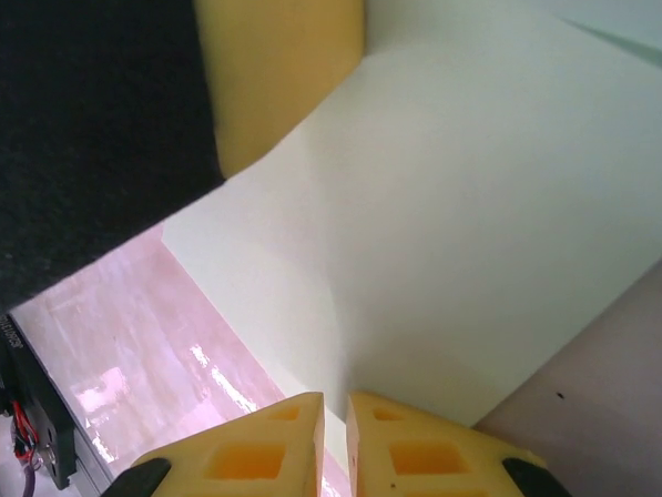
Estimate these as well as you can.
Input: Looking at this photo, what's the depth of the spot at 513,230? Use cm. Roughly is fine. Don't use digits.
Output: six centimetres
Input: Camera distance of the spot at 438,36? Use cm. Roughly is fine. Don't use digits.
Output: six centimetres
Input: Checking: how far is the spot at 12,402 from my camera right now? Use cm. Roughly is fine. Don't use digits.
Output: thirty-one centimetres
